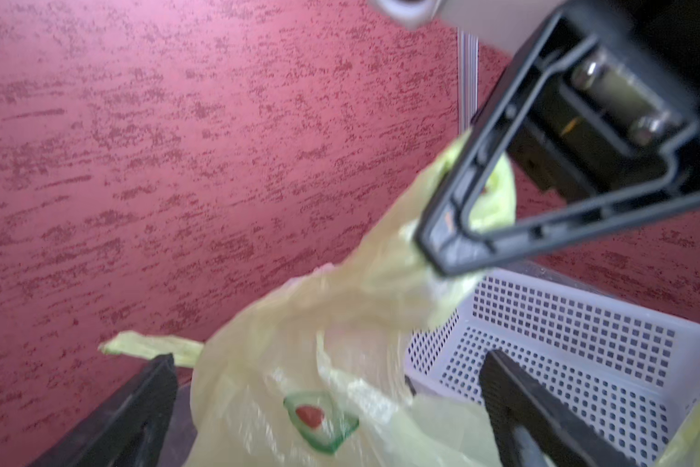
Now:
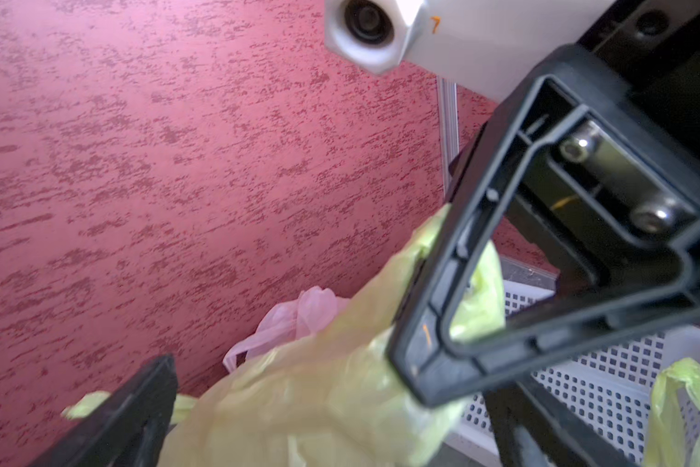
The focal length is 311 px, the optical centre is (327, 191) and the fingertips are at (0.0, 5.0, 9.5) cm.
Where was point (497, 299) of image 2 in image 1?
[509, 201]
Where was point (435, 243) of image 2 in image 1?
[458, 157]
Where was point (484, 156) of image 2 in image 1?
[503, 85]
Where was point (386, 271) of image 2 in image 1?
[415, 185]
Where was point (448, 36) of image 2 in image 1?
out of view
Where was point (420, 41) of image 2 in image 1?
out of view
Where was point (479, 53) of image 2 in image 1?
[505, 8]
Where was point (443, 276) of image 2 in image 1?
[464, 178]
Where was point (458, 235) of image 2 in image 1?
[478, 147]
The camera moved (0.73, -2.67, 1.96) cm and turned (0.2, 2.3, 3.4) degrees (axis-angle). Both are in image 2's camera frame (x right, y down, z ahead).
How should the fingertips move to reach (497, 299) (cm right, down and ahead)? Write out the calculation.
In image 1: (509, 201)
Lens distortion: small
With the camera's turn undone = (509, 201) rotated by (-0.2, -2.3, -3.4) degrees = (493, 192)
Parallax in y = 192 − 299 = -107 px
Pixels from centre = 192 − 191 = 1 px
Depth = (focal length × move down − pixels from centre × move ahead) / parallax = (311 × (-2.67) − 1 × 1.96) / (-107) = (-830.37 − 1.96) / (-107) = -832.33 / (-107) = 7.8 cm
Right of the camera ≈ 4.2 cm
Down from the camera ≈ 2.5 cm
From the fingertips = (right, down, depth) − fingertips = (4.2, 2.5, 7.8) − (0.0, 5.0, 9.5) = (4.2, -2.5, -1.7) cm
If I closed now, would that point be between the fingertips? no
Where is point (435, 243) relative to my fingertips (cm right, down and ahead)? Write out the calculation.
In image 1: (458, 157)
Lens distortion: small
With the camera's turn undone = (458, 157) rotated by (-0.2, -2.3, -3.4) degrees = (441, 151)
Parallax in y = 151 − 243 = -92 px
Pixels from centre = 151 − 191 = -40 px
Depth = (focal length × move down − pixels from centre × move ahead) / parallax = (311 × (-2.67) − (-40) × 1.96) / (-92) = (-830.37 − (-78.4)) / (-92) = -751.97 / (-92) = 8.2 cm
Right of the camera = (x − centre x) × depth / focal length = (435 − 327) × 8.2 / 311 = 2.8 cm
Down from the camera = (y − centre y) × depth / focal length = (243 − 191) × 8.2 / 311 = 1.4 cm
From the fingertips = (right, down, depth) − fingertips = (2.8, 1.4, 8.2) − (0.0, 5.0, 9.5) = (2.8, -3.6, -1.3) cm
If I closed now, would that point be between the fingertips? no
